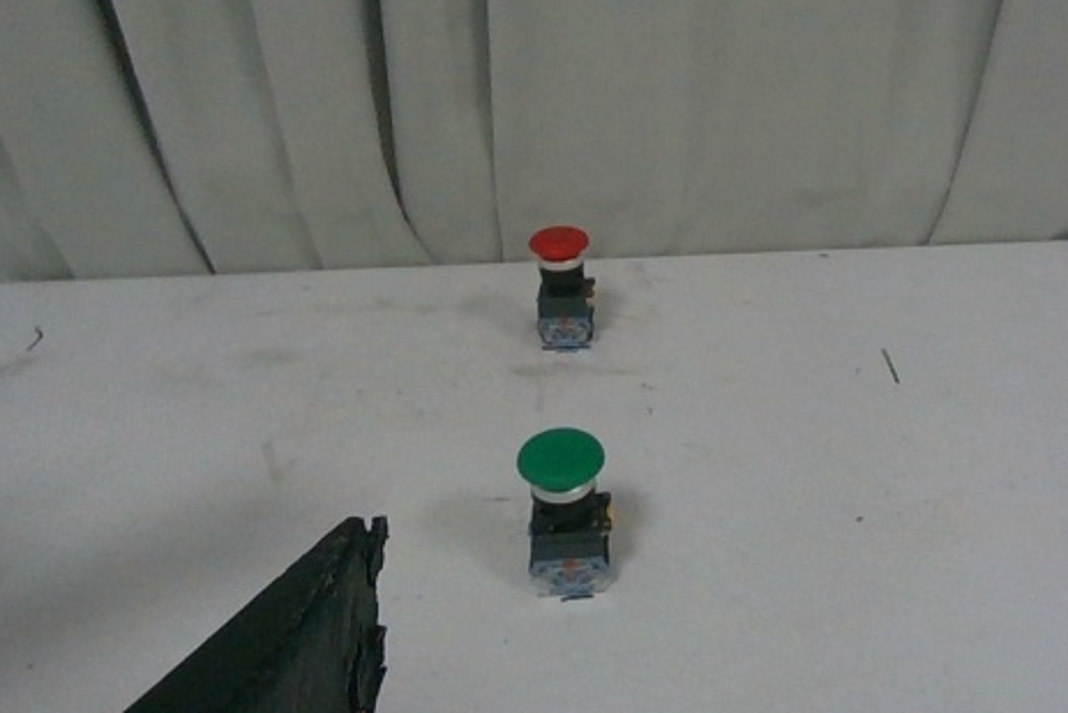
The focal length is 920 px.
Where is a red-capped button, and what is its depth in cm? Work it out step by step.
Location: (557, 245)
Endpoints: (529, 244), (587, 244)
Apparent size = 587 - 529 = 58 px
Actual size ~ 3.7 cm
Depth = focal length * actual size / apparent size = 920 * 3.7 / 58 = 58.7 cm
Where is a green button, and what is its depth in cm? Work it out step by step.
Location: (561, 460)
Endpoints: (522, 472), (600, 446)
Apparent size = sqrt((600 - 522)**2 + (472 - 446)**2) = 82 px
Actual size ~ 3.7 cm
Depth = focal length * actual size / apparent size = 920 * 3.7 / 82 = 41.5 cm
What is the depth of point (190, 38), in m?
0.600
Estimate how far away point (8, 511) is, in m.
0.494
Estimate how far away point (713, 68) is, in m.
0.625
